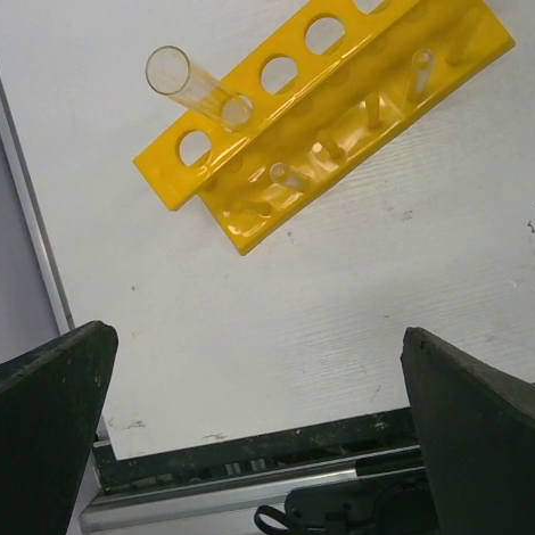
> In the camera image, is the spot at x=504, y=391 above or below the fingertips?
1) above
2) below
2
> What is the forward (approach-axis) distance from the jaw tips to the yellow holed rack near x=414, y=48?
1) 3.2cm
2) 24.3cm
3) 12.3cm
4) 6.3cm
2
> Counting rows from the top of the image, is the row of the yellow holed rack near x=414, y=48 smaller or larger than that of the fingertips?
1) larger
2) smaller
2
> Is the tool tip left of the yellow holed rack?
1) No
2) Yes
2
